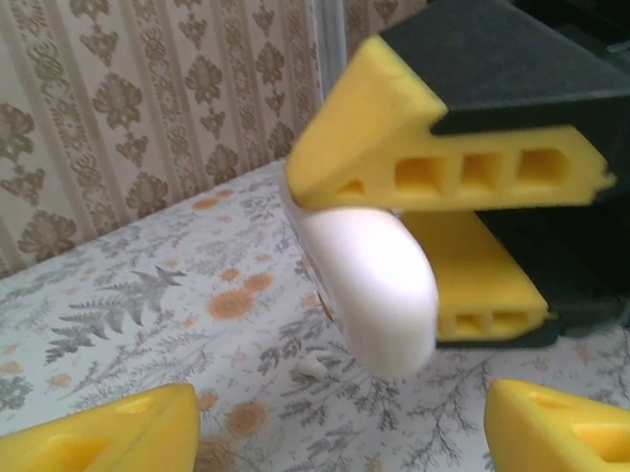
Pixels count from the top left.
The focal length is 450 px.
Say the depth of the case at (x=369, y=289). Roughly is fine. 9cm from the camera.
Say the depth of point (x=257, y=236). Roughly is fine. 57cm from the camera.
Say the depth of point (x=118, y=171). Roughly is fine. 62cm from the camera.
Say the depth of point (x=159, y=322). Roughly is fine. 43cm from the camera.
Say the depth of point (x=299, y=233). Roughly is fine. 10cm from the camera.
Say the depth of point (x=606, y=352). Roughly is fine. 34cm from the camera.
